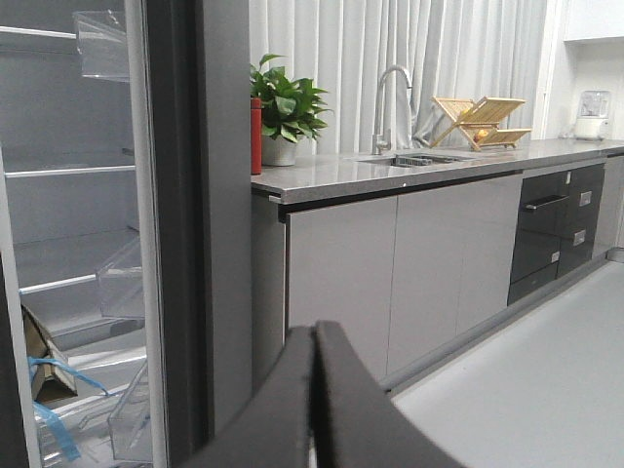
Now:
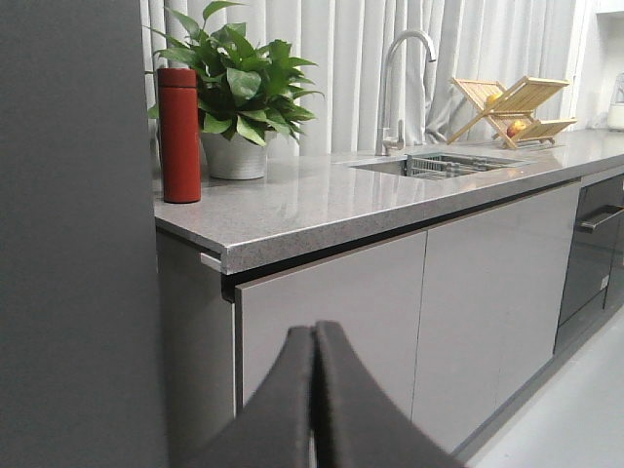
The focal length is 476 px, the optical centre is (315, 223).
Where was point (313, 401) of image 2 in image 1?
on the gripper
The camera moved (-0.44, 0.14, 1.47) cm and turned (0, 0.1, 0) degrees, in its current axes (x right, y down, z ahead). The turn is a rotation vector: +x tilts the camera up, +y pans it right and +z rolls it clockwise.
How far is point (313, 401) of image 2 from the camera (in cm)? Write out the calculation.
In image 1: it moves with the camera, so can't triangulate
Depth ~ 8.6 cm
